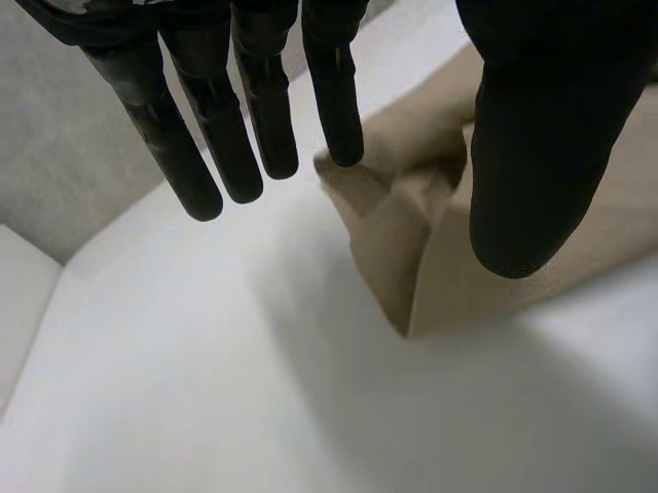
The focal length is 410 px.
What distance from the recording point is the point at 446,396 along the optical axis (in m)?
0.15

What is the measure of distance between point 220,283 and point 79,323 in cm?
20.0

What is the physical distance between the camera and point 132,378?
27.0 cm

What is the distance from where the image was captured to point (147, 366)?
0.888 ft

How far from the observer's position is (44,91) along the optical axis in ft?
1.63

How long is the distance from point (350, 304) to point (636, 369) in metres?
0.12

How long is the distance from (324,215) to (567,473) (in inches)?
7.83

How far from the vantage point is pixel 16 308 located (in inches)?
17.73

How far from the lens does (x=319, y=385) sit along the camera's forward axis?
0.18m

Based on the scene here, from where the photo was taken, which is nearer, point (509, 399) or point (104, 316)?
point (509, 399)

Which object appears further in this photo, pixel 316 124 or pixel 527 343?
pixel 316 124

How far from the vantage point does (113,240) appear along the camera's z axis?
20.46 inches

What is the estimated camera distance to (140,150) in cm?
56.4

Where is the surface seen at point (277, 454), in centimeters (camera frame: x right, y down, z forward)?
(-2.2, 8.6, 16.8)

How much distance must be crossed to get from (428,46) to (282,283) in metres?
0.28

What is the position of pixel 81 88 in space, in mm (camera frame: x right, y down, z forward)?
(-315, -205, 508)

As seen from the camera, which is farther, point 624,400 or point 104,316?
point 104,316

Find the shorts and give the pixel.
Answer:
[412, 256]
